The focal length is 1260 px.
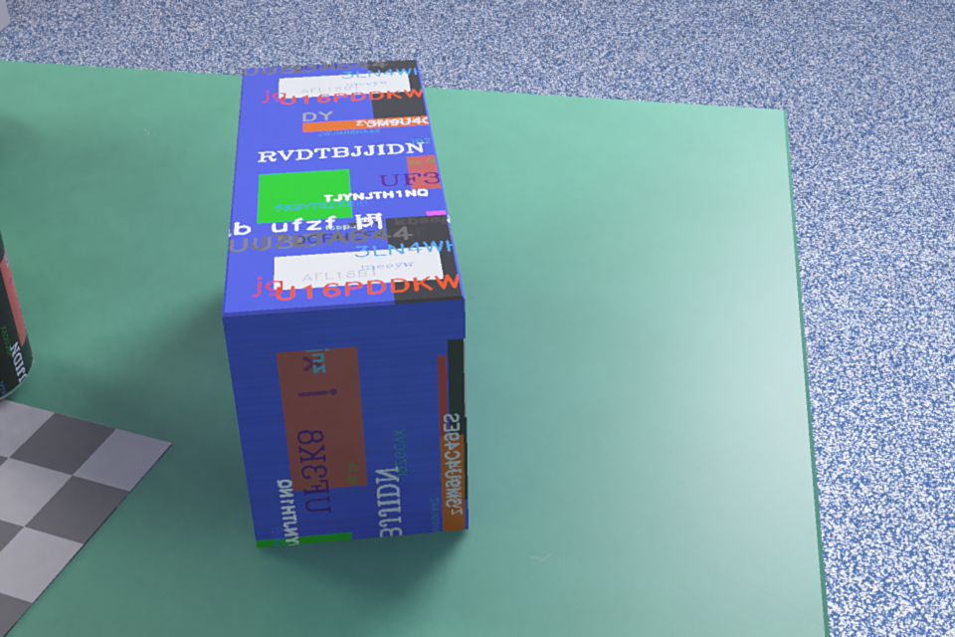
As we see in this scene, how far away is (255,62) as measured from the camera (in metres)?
2.334

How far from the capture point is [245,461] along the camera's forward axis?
0.381m

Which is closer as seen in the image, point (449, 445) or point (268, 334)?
point (268, 334)

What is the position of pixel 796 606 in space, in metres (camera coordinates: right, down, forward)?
(0.097, 0.087, 0.381)

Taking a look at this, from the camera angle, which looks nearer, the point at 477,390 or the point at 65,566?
the point at 65,566

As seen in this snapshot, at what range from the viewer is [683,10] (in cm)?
253.0

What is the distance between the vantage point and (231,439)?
0.447 m

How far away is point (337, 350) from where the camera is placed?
0.362 metres

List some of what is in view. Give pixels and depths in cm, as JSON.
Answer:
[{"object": "box", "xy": [344, 308], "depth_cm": 35.4}]

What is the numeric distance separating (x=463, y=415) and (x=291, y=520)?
0.066 meters

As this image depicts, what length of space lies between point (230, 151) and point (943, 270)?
53.09 inches

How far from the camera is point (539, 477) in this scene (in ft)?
1.410

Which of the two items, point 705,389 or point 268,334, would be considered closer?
point 268,334

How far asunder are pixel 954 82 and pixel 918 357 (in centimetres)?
87.1

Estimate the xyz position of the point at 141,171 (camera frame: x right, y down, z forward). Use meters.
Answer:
(-0.163, -0.071, 0.612)

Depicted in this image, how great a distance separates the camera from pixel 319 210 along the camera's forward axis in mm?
397

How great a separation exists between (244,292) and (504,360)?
14.9 cm

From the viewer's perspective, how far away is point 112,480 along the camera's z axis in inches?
16.88
